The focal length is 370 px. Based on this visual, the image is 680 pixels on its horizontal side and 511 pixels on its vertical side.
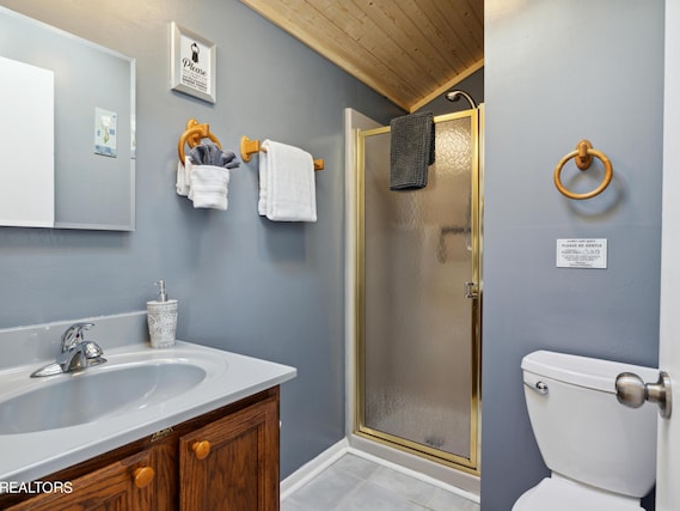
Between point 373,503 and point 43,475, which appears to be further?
point 373,503

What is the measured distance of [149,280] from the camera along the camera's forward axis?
1297mm

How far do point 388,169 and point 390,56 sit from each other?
73 centimetres

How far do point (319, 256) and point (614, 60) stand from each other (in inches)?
58.9

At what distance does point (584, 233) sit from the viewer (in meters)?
1.28

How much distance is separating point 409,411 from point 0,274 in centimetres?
191

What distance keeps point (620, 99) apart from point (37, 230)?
1.86m

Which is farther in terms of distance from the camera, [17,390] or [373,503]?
[373,503]

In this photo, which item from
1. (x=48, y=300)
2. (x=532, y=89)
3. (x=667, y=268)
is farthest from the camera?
(x=532, y=89)

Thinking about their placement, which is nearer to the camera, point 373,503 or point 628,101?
point 628,101

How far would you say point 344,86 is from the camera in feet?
7.32

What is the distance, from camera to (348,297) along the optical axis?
227cm

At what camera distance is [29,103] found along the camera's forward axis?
1031 millimetres

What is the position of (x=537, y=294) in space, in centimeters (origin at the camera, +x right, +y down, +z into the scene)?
(75, 15, 138)

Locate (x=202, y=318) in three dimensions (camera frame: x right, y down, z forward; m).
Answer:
(-0.55, 0.25, 1.48)

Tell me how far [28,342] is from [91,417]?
0.27 metres

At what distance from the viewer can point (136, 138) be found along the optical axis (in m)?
1.25

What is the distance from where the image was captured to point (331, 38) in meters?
2.01

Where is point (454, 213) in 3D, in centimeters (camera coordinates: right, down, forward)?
(60, -22, 190)

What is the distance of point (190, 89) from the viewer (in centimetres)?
139

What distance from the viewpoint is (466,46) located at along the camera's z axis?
2414mm

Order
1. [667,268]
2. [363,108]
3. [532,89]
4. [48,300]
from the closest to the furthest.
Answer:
1. [667,268]
2. [48,300]
3. [532,89]
4. [363,108]

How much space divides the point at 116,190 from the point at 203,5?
0.83 m
